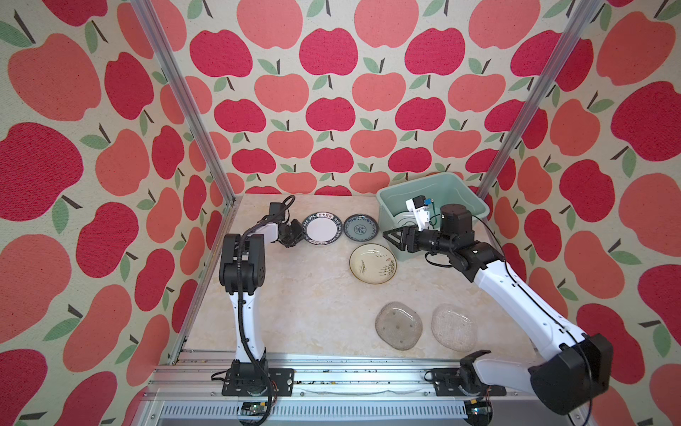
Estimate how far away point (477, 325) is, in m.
0.85
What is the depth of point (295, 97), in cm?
92.4
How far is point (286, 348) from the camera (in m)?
0.83
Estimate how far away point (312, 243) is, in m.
1.06
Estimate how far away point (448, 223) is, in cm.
60.0
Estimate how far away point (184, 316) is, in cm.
92.9
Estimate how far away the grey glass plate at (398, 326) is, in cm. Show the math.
Physical size: about 14.7 cm
Endpoints: (383, 341), (414, 310)
Size in pixels = sqrt((414 - 383)^2 + (341 - 310)^2) = 44 px
Focal length: about 260 px
Depth = focal length * physical size / size in pixels = 260 * 14.7 / 44 = 86.9 cm
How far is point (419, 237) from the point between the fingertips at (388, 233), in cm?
10.7
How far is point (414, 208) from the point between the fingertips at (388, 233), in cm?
11.4
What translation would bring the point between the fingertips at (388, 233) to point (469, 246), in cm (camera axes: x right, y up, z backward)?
15.9, -2.2, 15.3
